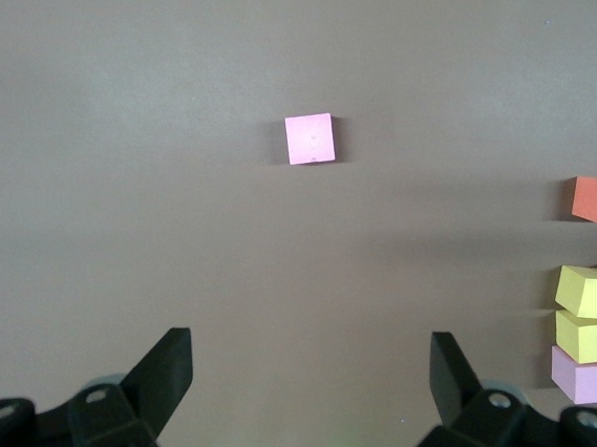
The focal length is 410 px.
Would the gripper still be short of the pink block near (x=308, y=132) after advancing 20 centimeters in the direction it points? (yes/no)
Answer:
yes
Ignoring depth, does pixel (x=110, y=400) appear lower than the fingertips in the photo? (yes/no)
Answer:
yes
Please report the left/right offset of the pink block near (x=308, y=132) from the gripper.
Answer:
left: 2.7 centimeters
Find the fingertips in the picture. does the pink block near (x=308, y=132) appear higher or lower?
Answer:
higher
